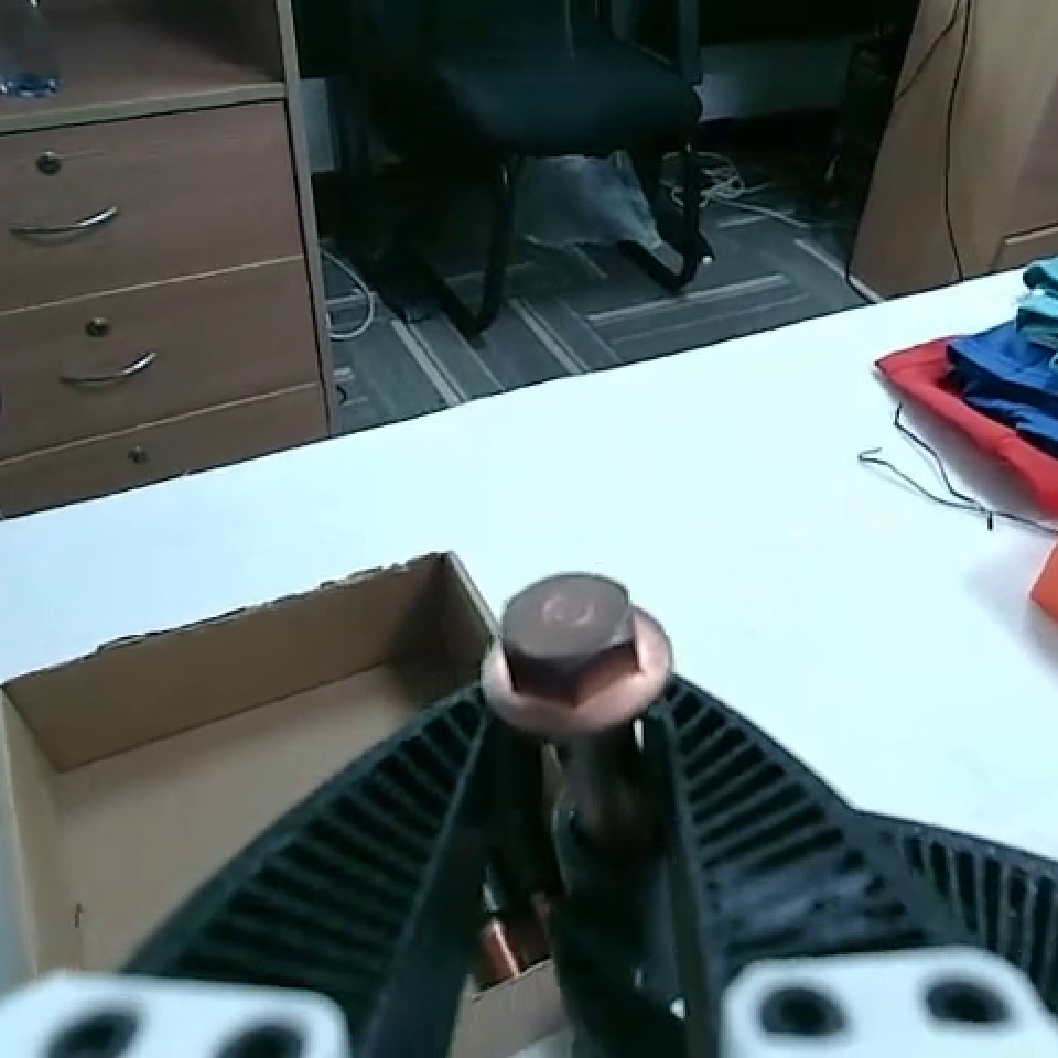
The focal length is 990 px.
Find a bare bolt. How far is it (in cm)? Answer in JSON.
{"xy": [567, 629], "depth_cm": 11.5}
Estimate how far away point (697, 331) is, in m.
2.203
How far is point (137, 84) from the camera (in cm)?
131.1
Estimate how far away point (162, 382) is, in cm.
152.5
